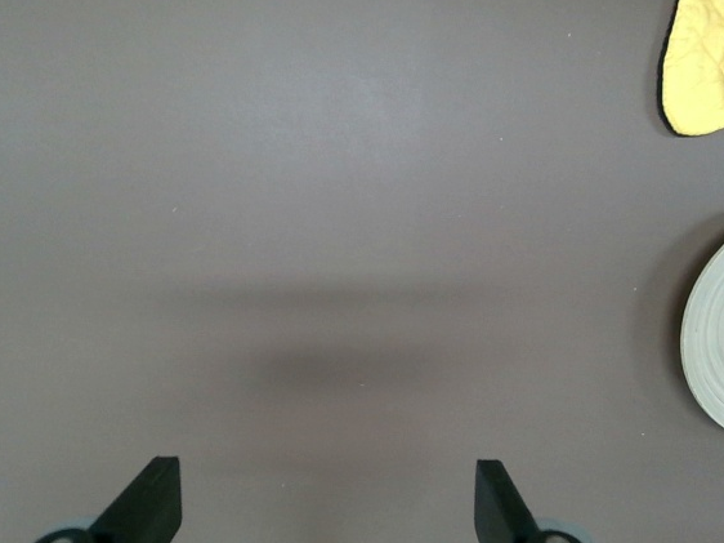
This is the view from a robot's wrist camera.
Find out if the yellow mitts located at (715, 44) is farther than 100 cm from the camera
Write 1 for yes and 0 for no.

0

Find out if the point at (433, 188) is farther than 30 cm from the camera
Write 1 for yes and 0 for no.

1

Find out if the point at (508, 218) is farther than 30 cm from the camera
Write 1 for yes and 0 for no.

1

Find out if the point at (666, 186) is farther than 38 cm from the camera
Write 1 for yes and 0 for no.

1

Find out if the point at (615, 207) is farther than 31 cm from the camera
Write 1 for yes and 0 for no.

1

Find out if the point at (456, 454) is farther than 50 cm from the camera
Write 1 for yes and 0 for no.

1

